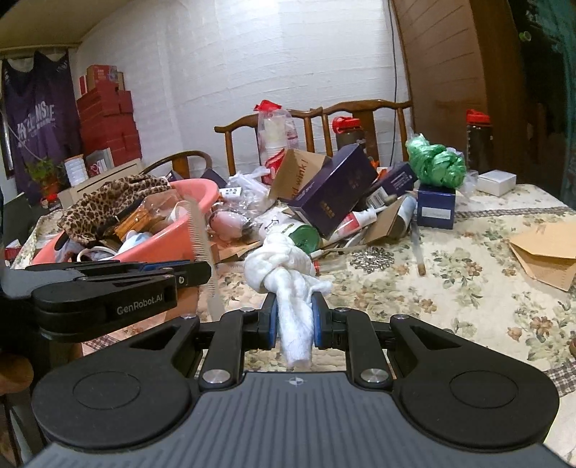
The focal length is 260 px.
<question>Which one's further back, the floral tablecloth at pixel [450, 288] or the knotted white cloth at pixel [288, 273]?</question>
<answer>floral tablecloth</answer>
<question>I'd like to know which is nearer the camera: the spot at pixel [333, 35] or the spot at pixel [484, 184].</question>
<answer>spot at pixel [484, 184]</answer>
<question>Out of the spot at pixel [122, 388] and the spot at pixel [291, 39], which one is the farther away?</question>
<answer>spot at pixel [291, 39]</answer>
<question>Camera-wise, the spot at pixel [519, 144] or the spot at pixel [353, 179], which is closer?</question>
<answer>spot at pixel [353, 179]</answer>
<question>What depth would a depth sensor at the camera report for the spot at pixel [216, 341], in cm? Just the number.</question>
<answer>7.1</answer>
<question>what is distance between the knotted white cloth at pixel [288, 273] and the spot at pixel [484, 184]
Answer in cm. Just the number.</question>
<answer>52.1</answer>
